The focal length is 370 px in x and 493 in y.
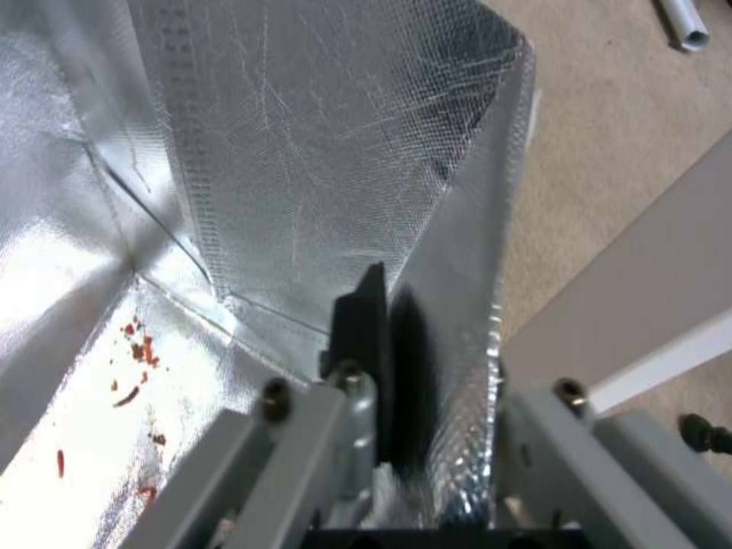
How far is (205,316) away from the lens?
12.12 inches

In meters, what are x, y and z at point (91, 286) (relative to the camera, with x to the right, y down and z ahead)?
(-0.192, 0.004, 0.256)

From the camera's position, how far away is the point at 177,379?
0.296 m

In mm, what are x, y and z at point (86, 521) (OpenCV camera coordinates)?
(-191, 123, 250)

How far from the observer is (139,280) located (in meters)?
0.299

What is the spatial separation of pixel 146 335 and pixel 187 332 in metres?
0.031

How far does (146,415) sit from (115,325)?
0.060 m

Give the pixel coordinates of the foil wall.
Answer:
[306, 152]

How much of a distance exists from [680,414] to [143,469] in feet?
1.643

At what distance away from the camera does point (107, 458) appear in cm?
26.6

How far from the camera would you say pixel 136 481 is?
26.7cm

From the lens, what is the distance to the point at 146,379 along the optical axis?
29.1 centimetres

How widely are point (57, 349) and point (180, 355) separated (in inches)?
3.11

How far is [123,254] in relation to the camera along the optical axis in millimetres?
266

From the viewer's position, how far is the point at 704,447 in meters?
0.373
